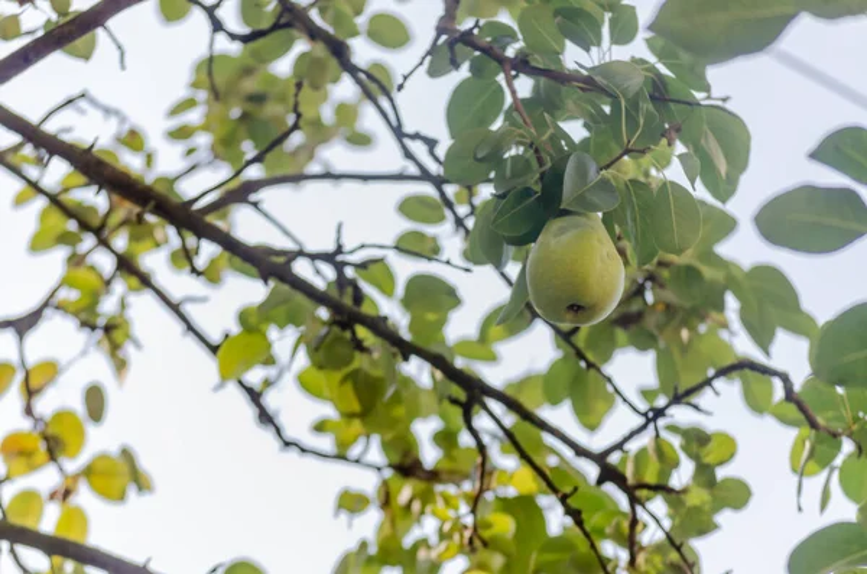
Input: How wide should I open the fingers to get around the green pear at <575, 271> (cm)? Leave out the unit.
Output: 6.4
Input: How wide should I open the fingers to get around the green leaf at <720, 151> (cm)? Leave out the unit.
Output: 4.3
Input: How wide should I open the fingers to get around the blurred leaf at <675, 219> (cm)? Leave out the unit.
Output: 3.3
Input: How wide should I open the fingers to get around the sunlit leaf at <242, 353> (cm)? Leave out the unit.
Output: 3.5
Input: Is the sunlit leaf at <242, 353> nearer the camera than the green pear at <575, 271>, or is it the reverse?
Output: green pear
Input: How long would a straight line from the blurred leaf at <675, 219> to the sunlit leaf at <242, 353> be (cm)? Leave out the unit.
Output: 47.0
